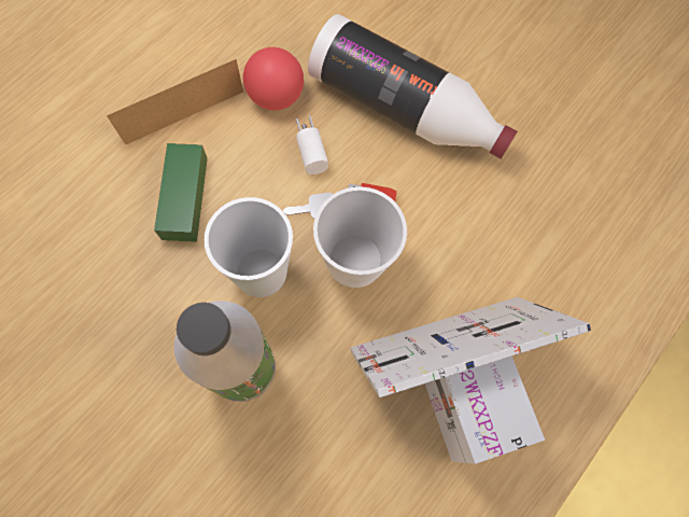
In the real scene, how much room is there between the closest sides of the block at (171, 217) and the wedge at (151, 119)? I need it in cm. 3.4 centimeters
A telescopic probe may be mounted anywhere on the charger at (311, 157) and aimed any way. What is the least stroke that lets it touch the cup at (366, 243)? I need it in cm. 6.5 centimeters
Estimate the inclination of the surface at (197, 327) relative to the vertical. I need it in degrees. 90 degrees
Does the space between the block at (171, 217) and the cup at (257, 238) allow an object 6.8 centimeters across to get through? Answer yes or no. no
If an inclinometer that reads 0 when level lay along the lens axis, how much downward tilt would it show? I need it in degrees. 72 degrees
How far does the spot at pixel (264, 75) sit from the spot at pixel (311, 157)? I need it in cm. 8.8 centimeters
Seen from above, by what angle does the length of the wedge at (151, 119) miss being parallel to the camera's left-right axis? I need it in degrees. 30 degrees
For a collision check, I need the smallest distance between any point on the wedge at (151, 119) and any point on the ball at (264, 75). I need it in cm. 0.4 centimeters
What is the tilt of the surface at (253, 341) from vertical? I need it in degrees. 25 degrees
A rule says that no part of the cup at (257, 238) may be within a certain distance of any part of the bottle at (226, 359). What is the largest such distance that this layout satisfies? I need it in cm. 2.5 centimeters
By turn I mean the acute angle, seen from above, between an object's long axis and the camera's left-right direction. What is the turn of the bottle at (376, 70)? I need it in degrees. 32 degrees
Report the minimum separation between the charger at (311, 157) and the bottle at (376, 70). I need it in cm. 3.8 centimeters
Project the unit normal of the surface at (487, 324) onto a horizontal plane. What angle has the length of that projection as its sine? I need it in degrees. 65 degrees
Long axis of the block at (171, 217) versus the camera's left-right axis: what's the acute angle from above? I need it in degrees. 88 degrees
